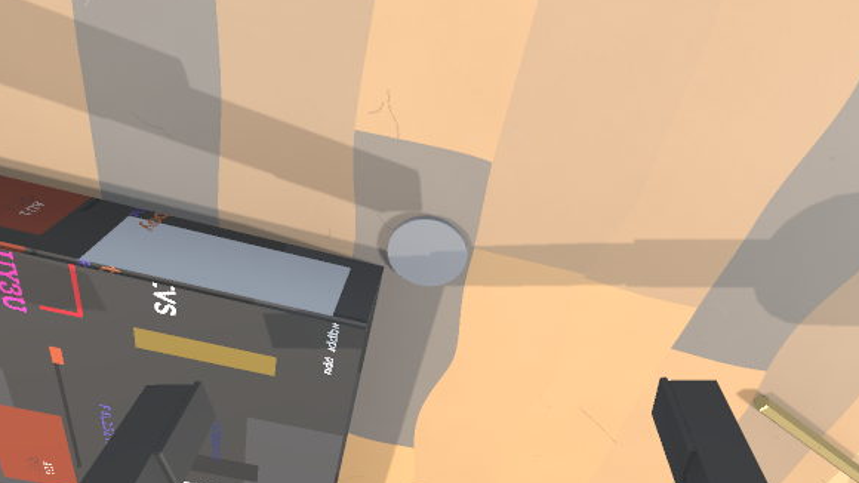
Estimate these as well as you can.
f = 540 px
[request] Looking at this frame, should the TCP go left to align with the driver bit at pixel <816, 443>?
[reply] No.
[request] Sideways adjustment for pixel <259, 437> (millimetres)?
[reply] left 49
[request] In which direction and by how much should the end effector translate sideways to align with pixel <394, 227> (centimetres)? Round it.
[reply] left 1
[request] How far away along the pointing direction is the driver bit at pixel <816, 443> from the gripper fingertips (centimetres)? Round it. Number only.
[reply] 3
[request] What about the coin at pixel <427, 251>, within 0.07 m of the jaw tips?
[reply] Yes.
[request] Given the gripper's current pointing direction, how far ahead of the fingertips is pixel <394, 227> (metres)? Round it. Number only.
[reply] 0.04
